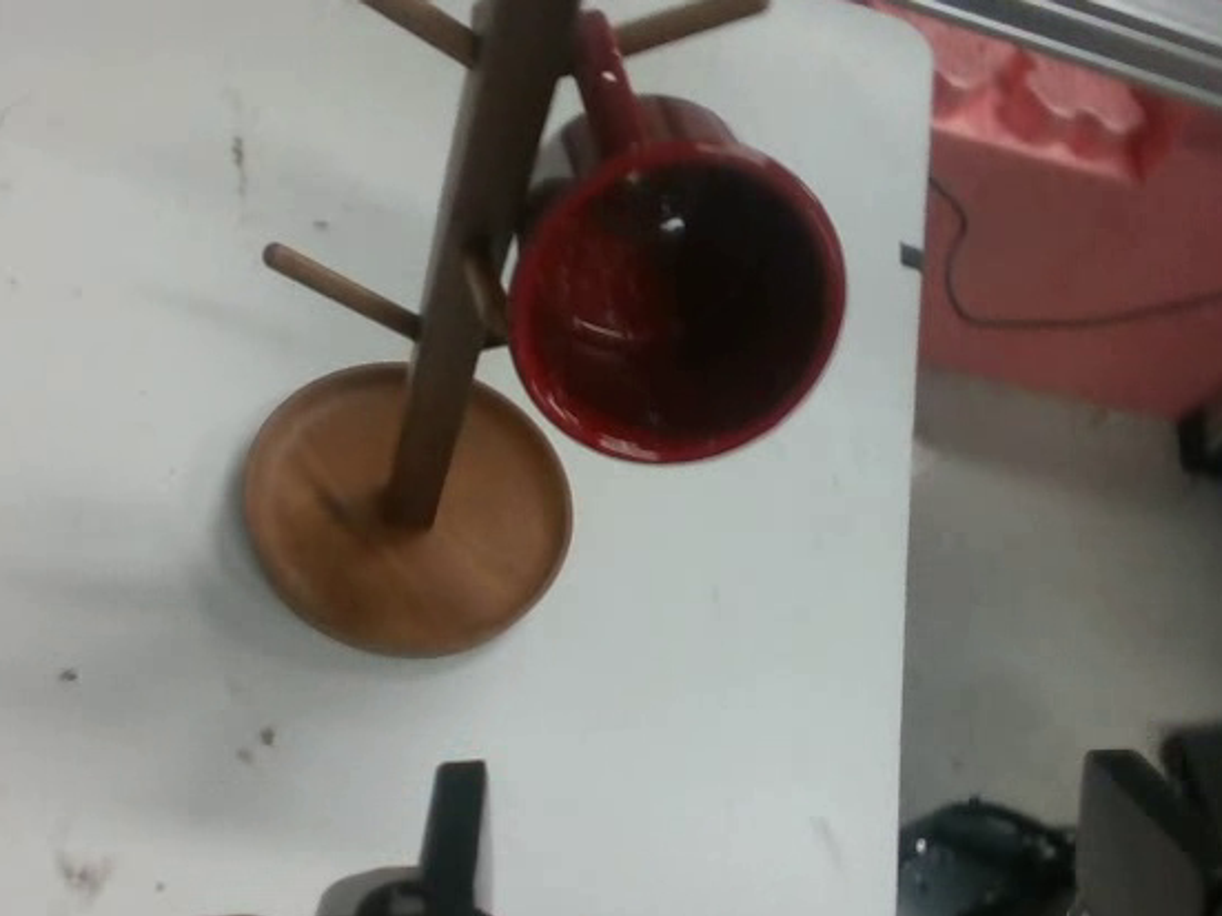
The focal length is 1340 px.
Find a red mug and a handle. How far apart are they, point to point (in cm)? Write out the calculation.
Red mug: at (679, 276), depth ≈ 47.6 cm
Handle: at (611, 105), depth ≈ 37.6 cm
Gap in the image plane ≈ 3.9 cm
Depth gap = 47.6 - 37.6 = 10.0 cm
Total distance = sqrt(gap in the image plane^2 + depth gap^2) = sqrt(3.9^2 + 10.0^2) = 10.7 cm
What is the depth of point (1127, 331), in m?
1.411
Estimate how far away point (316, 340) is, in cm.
65.4
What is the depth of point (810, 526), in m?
0.663
